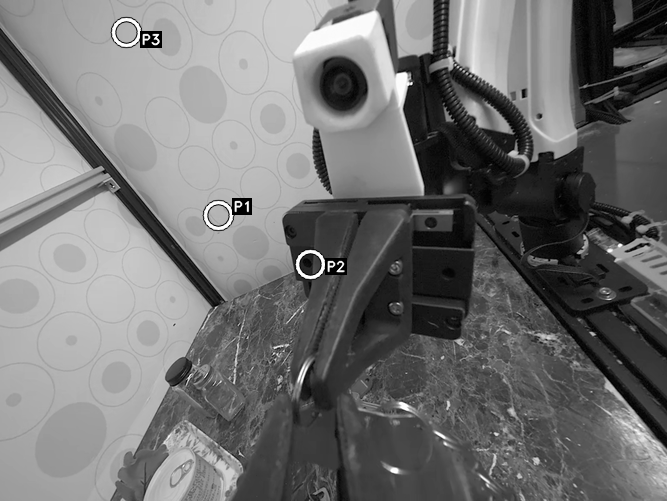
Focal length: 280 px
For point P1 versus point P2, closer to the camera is point P2.
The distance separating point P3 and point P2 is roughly 69.3 cm.
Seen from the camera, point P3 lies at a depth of 53.8 cm.
